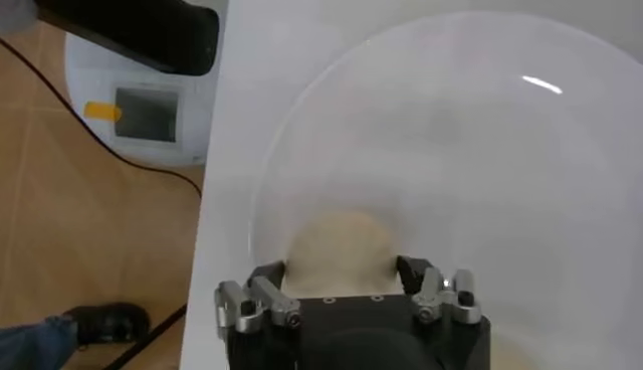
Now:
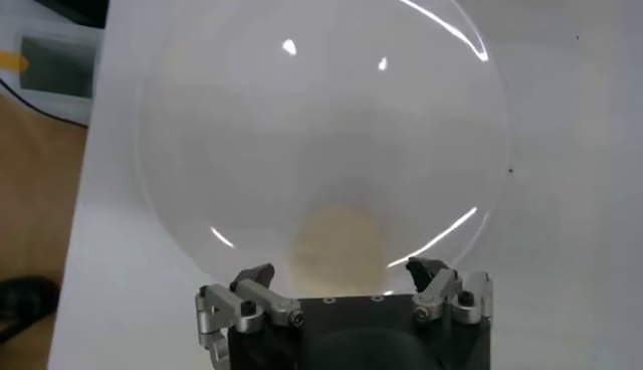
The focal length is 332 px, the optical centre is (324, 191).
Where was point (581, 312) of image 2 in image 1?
out of view
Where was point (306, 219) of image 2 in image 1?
hidden
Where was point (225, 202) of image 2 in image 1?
hidden
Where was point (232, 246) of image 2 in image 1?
out of view
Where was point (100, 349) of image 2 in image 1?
out of view
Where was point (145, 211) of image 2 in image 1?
hidden
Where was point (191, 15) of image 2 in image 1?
[304, 110]
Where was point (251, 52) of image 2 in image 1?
[369, 144]
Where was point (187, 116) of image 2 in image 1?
[300, 223]
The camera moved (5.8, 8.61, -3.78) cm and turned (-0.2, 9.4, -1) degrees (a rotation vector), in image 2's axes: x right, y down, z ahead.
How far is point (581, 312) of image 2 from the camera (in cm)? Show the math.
Match in image 1: out of view, so can't triangulate
Depth by eye ≈ 31.9 cm
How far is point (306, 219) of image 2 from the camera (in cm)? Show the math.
Match in image 1: hidden, so can't triangulate
Depth by eye ≈ 29.4 cm
